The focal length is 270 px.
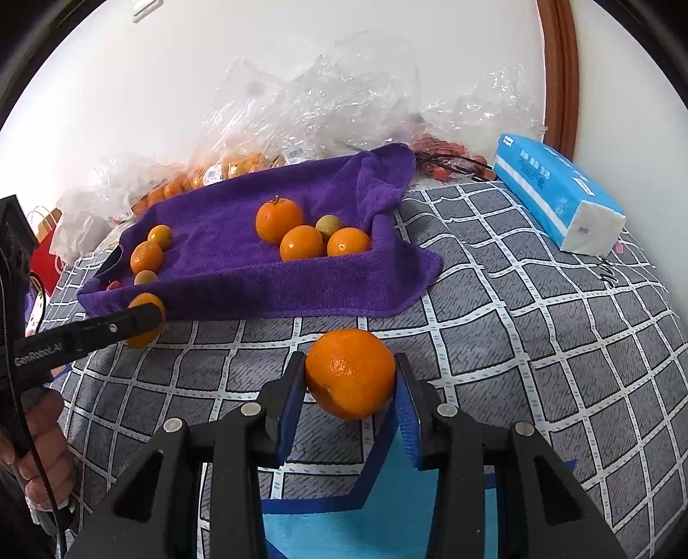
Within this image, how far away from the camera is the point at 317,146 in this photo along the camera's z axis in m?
0.327

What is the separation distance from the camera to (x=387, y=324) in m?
0.159

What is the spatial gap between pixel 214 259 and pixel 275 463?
0.214 meters

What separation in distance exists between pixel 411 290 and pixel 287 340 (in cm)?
8.6

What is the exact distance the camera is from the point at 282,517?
83 millimetres

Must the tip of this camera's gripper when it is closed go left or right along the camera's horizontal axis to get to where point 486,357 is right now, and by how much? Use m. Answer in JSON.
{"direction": "right", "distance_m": 0.072}

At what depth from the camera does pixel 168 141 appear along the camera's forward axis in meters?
0.403

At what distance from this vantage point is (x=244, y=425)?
0.068 metres

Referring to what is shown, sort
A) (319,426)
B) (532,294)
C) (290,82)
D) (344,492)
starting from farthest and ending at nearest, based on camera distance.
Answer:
(290,82), (532,294), (319,426), (344,492)

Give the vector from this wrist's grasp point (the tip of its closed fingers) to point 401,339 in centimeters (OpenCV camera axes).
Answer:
(2.9, -1.0, 2.0)

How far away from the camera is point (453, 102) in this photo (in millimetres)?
324

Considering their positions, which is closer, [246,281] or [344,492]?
[344,492]

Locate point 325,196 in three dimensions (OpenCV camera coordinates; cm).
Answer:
(-2.6, -10.4, 27.1)

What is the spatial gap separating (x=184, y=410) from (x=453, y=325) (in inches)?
6.76

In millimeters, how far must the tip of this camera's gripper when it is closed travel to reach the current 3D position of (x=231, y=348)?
85

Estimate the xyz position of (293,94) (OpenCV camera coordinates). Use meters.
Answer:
(-0.087, -0.313, 0.325)

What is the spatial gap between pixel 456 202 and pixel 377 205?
11.6 centimetres

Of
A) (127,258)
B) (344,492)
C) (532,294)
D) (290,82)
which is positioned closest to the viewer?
(344,492)

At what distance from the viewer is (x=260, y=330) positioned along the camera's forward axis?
0.170 metres

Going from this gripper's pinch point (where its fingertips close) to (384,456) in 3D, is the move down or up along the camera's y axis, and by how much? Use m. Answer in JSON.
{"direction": "down", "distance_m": 0.038}

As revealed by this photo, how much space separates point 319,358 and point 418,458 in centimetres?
5.5

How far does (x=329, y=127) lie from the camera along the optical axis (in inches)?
12.03

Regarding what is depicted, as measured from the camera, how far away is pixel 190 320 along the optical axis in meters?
0.181

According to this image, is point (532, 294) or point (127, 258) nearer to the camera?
point (532, 294)

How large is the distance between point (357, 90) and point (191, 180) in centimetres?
34.3

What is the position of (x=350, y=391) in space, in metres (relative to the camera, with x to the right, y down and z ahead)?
(0.001, 0.037, 0.095)
